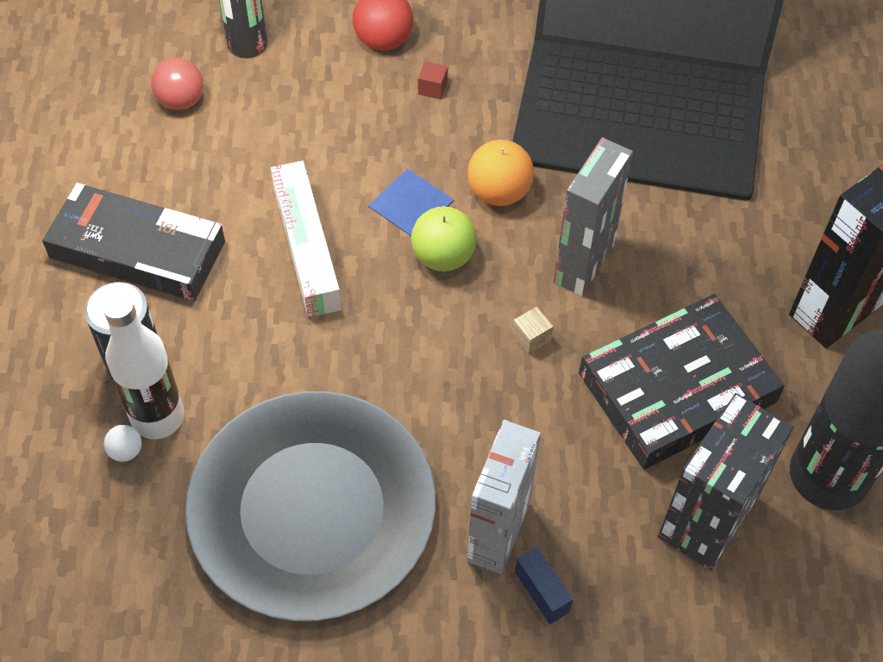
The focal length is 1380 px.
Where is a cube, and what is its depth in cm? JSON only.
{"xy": [532, 330], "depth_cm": 155.9}
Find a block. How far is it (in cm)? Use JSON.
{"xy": [543, 585], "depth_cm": 139.5}
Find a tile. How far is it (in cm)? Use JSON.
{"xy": [409, 200], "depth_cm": 168.8}
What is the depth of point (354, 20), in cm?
177.9
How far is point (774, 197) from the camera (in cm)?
169.8
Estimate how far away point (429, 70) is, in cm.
175.9
